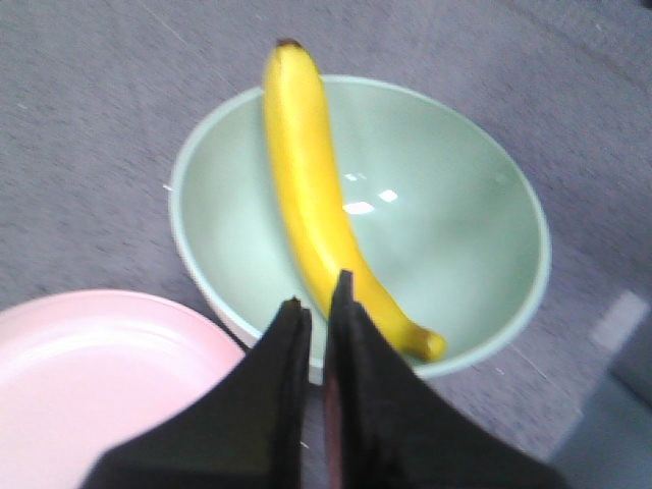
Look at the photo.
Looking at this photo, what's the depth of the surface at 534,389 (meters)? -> about 0.312 m
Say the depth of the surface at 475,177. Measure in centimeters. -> about 30.9 cm
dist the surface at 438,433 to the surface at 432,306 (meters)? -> about 0.241 m
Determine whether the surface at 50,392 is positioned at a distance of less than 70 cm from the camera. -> yes
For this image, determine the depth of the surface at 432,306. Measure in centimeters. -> about 30.3 cm
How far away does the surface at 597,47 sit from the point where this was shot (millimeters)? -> about 583 mm
